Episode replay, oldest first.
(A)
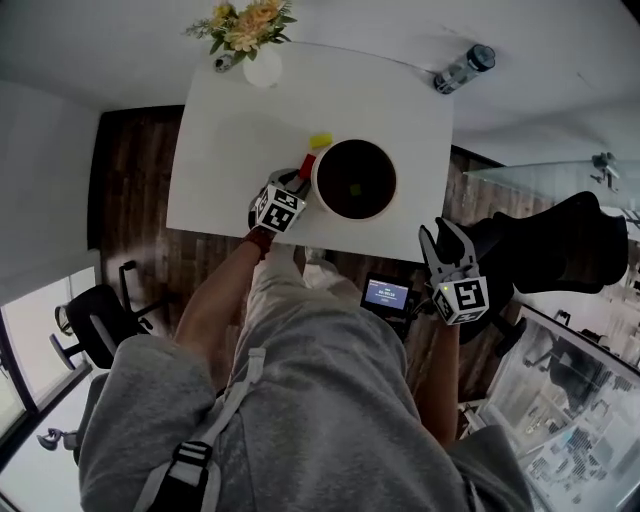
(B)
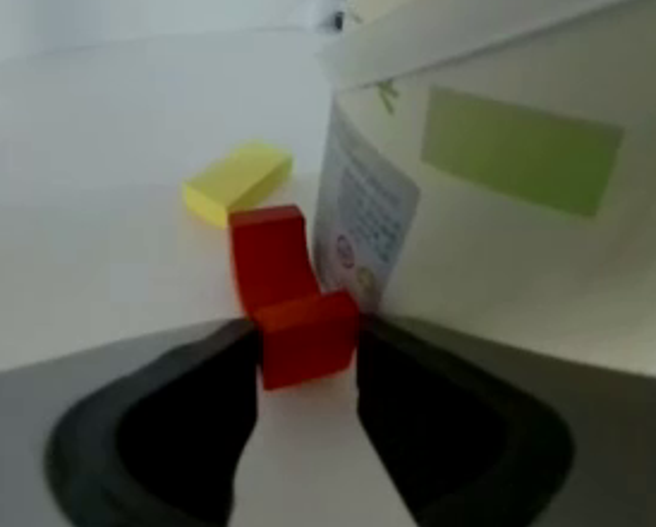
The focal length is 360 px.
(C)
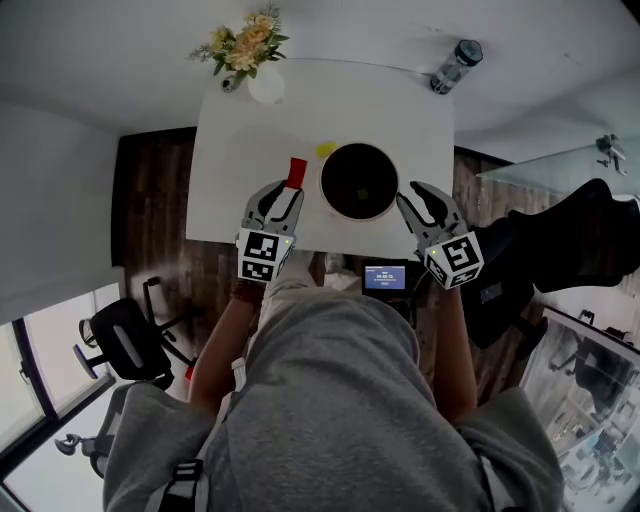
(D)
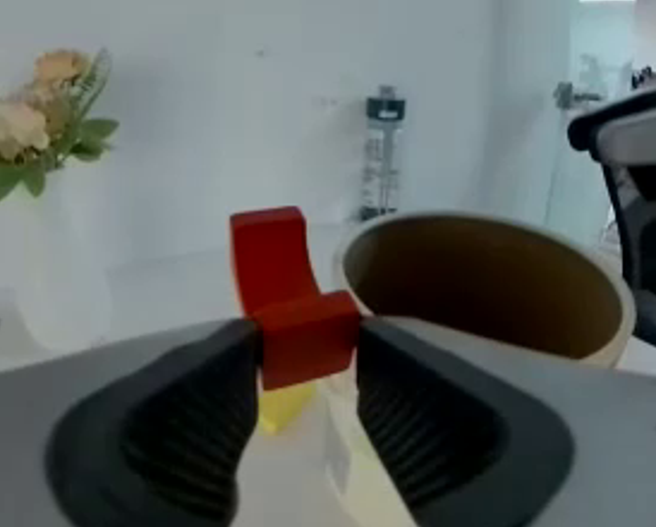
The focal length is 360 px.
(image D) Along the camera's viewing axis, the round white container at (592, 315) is 21.5 cm out.
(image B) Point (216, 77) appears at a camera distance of 30.3 cm.
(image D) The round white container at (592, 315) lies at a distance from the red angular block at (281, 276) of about 20.5 cm.
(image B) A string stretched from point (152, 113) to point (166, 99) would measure 2.8 cm.
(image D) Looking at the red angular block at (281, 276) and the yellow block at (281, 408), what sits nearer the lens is the red angular block.
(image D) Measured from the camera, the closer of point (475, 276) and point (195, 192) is point (475, 276).
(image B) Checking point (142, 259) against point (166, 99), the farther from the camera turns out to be point (166, 99).
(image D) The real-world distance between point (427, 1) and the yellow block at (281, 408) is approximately 72.8 cm.
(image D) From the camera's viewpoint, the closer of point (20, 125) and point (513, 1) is point (20, 125).
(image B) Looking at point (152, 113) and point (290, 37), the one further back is point (290, 37).
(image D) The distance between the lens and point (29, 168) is 26.1 cm.
